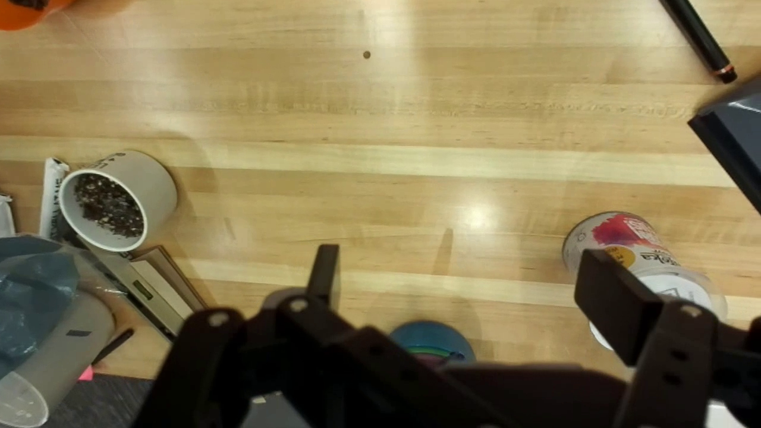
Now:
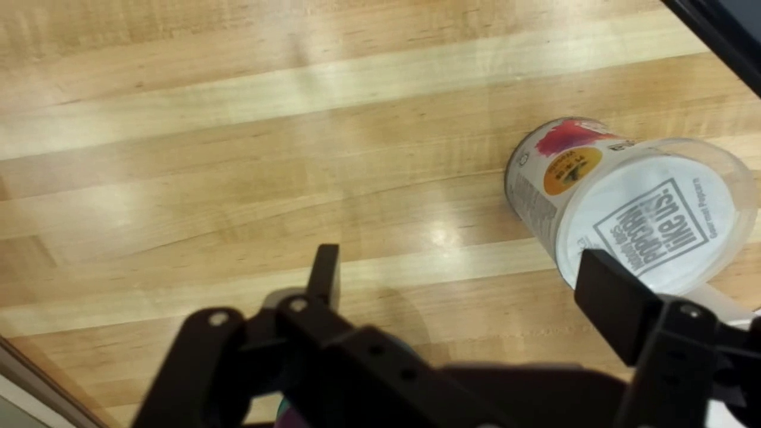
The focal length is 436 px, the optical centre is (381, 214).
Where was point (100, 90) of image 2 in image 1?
[298, 138]
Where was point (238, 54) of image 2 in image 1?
[398, 131]
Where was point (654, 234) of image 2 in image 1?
hidden
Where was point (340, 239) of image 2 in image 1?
[435, 259]
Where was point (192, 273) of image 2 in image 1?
hidden
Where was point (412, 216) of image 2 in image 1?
[490, 254]
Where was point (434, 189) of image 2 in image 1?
[511, 240]
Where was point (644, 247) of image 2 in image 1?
hidden
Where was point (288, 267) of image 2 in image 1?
[393, 270]
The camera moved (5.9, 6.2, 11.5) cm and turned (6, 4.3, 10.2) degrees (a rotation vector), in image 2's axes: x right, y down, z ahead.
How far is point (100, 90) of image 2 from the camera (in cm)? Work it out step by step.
In image 1: (298, 138)
Lens distortion: small
With the camera's turn undone = (298, 138) rotated by (-6, -4.3, -10.2) degrees = (257, 202)
Disparity in x = 257 − 100 = 157 px
Pixels from centre = 257 − 381 = -124 px
Depth = (focal length × move right − pixels from centre × move ahead) ÷ disparity = (436 × 5.9 − (-124) × 11.5) ÷ 157 = (2572.4 − (-1426)) ÷ 157 = 3998.4 ÷ 157 = 25.5 cm
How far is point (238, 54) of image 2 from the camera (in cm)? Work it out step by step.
In image 1: (398, 131)
Lens distortion: small
With the camera's turn undone = (398, 131) rotated by (-6, -4.3, -10.2) degrees = (355, 178)
Disparity in y = 178 − 54 = 124 px
Pixels from centre = 178 − 214 = -36 px
Depth = (focal length × move down − pixels from centre × move ahead) ÷ disparity = (436 × 6.2 − (-36) × 11.5) ÷ 124 = (2703.2 − (-414)) ÷ 124 = 3117.2 ÷ 124 = 25.1 cm
